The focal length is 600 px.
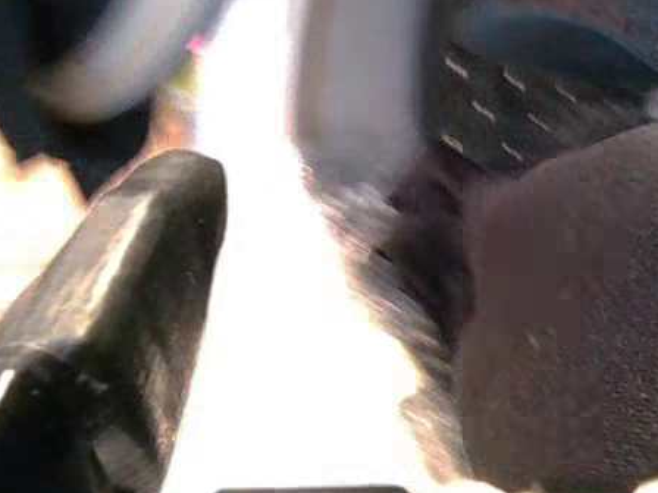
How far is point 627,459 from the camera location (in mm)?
77

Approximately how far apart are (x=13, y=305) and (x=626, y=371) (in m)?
0.076

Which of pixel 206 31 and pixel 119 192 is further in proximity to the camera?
pixel 206 31

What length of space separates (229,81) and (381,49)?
86 millimetres

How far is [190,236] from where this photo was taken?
0.076 meters

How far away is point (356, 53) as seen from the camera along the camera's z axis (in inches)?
11.33

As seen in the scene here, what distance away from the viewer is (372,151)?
1.009 ft

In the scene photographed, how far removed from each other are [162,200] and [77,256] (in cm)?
1.2

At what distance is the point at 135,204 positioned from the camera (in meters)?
0.072

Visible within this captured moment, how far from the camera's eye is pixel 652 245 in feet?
0.271

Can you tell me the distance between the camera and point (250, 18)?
0.301 m

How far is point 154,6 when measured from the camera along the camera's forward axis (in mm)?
297

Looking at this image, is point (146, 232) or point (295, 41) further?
point (295, 41)

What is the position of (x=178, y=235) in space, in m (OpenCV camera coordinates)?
(-0.018, -0.001, 0.073)

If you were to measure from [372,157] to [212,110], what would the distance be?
0.096m

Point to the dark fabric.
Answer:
(648, 292)

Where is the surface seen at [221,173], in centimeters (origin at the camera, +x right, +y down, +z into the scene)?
(-1.7, -1.2, 9.5)

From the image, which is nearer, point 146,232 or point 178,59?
point 146,232
